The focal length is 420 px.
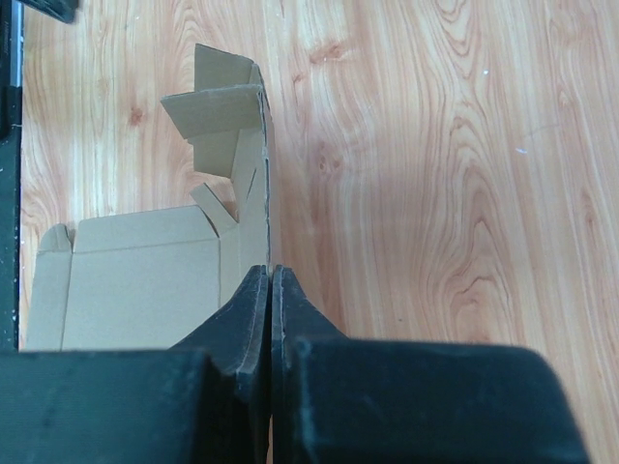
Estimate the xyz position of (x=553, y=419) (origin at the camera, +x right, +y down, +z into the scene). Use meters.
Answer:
(0.018, 0.014, 0.033)

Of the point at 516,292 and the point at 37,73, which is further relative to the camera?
the point at 37,73

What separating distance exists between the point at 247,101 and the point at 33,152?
0.975 feet

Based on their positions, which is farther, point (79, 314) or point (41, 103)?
point (41, 103)

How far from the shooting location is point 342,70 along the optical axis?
33.0 centimetres

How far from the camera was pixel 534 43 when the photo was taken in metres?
0.317

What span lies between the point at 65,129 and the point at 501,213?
0.363 m

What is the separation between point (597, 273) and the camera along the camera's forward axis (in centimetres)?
29.1

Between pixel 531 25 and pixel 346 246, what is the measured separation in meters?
0.212

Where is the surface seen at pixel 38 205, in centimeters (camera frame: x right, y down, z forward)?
(-23.9, -2.3, 34.2)

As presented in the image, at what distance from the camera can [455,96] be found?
1.043 ft

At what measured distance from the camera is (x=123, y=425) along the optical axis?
0.029m

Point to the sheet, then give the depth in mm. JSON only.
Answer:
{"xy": [143, 280], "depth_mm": 314}

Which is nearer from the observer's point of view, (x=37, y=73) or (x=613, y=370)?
(x=613, y=370)

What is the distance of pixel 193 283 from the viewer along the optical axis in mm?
310

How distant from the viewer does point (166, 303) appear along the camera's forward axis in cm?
30.9

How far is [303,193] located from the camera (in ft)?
1.047

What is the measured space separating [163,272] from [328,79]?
0.199m
